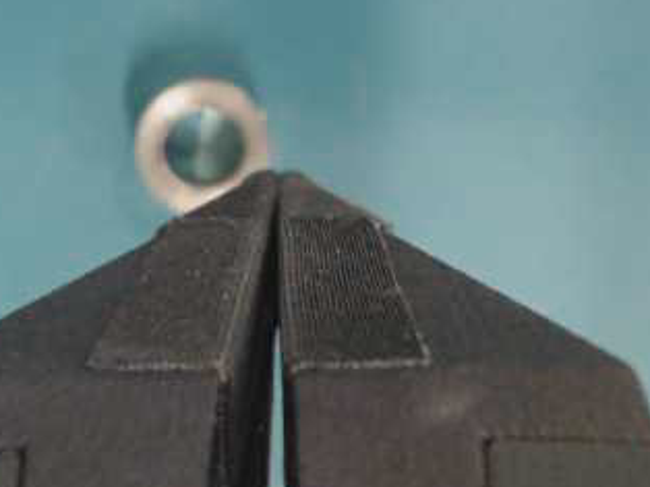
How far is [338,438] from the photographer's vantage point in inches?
2.69

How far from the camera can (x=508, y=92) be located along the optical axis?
253 mm

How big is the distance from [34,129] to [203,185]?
34 millimetres

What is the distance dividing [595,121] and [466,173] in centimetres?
2.7

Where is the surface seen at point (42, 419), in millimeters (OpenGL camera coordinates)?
(-15, -9, -69)

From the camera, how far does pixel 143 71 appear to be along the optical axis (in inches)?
9.68

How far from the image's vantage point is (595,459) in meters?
0.07

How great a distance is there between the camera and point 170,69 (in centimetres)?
24.6

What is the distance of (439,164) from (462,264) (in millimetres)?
20

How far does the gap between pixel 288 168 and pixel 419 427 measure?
0.18 meters

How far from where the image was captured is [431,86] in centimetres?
25.1

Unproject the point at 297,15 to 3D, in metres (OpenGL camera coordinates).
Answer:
(-0.005, 0.043, -0.247)

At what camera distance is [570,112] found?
254 millimetres

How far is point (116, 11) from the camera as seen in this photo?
9.61 inches

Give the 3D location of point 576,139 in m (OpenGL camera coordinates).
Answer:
(0.049, 0.020, -0.255)

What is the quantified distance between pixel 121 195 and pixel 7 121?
0.083 ft

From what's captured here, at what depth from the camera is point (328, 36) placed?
0.814 feet
